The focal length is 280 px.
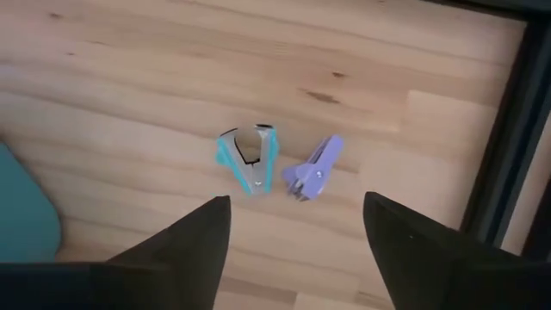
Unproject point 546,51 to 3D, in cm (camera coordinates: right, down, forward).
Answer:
(18.7, -7.2, 19.0)

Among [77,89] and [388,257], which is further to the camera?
[77,89]

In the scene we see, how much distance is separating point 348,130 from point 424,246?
0.515 ft

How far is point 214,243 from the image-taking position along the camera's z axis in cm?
8.2

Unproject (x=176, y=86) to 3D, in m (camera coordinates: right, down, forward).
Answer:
(-0.076, -0.056, 0.219)

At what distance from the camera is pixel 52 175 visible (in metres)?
0.235

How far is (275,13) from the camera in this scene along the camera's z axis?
0.683ft

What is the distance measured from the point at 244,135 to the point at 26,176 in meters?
0.180

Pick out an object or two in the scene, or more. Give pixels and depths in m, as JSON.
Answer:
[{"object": "black frame rail", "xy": [504, 147], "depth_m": 0.204}]

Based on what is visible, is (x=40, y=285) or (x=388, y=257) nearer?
(x=40, y=285)

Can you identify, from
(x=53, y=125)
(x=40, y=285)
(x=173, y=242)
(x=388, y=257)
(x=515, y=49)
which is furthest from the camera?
(x=53, y=125)

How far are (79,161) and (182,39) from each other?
0.133 metres

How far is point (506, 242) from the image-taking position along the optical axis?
0.216 m

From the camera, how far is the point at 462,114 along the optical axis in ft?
0.702

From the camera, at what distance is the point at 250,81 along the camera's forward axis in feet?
0.710

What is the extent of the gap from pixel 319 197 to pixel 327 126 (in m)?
0.058

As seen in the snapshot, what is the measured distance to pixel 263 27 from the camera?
0.689 ft

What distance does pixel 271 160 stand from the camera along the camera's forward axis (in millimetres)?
206
